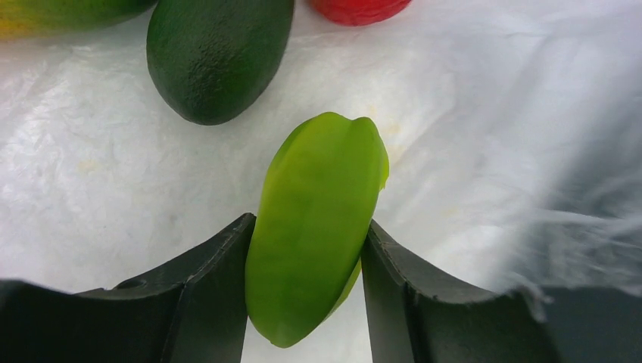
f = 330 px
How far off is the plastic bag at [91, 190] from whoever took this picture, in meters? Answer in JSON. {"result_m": 0.162}
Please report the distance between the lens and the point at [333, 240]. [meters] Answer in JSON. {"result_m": 0.111}
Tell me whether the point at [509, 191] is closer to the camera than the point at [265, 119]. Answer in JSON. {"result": false}
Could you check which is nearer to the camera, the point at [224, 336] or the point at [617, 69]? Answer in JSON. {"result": "point at [224, 336]"}
